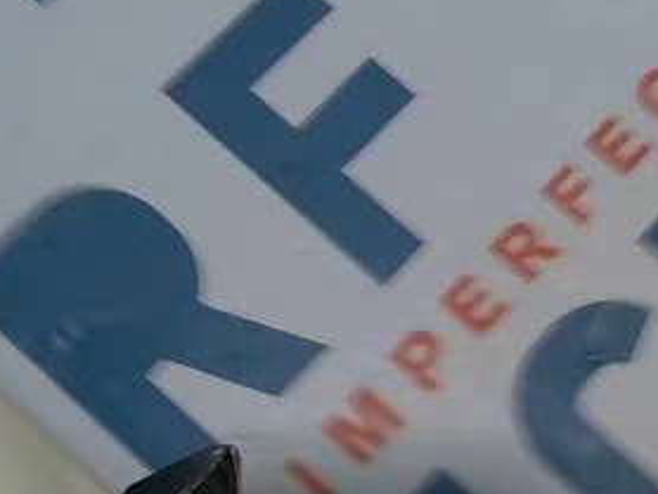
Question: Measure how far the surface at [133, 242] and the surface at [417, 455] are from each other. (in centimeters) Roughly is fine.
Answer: 4 cm

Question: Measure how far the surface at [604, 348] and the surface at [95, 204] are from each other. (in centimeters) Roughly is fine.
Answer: 6 cm

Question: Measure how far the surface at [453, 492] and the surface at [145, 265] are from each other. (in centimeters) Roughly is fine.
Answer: 5 cm

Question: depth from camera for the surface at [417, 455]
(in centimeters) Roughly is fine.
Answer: 11 cm

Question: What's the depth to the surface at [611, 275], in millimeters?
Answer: 116 mm

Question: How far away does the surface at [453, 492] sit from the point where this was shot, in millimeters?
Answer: 109 mm

